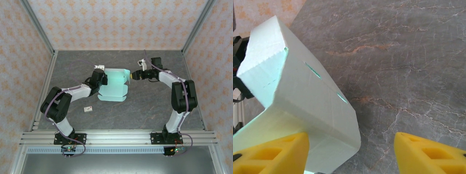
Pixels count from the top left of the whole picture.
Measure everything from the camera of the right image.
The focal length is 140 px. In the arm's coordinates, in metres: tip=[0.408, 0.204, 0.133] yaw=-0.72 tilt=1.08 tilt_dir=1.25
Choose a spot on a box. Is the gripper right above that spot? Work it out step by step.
Box: at (302, 101)
Going straight down, the gripper lands at: (406, 149)
Offset right in the picture ~ -0.016 m
Offset up in the picture ~ 0.019 m
Picture right, in the arm's axes = (cos(yaw), sin(yaw)) = (cos(-0.72), sin(-0.72)) = (0.752, -0.659)
Picture up, in the arm's axes = (-sin(yaw), cos(yaw)) = (0.659, 0.752)
Move = offset right * picture right + offset up * picture up = -0.016 * (0.752, -0.659) + 0.019 * (0.659, 0.752) = (0.000, 0.025) m
New position = tip + move = (0.408, 0.204) + (0.000, 0.025) = (0.408, 0.229) m
Length of the move = sqrt(0.000**2 + 0.025**2) = 0.025 m
Lined up (within 0.02 m)? 0.025 >= 0.02, so no
